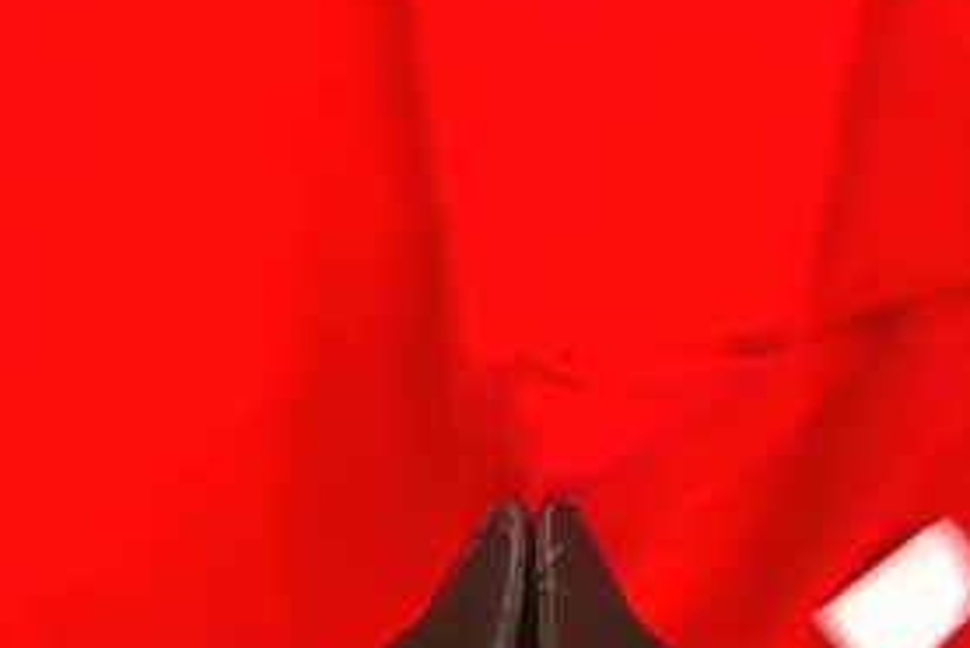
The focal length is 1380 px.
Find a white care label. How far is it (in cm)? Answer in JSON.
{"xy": [919, 590], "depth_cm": 23.9}
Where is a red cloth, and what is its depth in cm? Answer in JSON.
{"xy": [57, 159], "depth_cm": 25.2}
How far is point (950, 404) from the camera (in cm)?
24.2
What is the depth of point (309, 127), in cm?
25.4
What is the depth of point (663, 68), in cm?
24.7
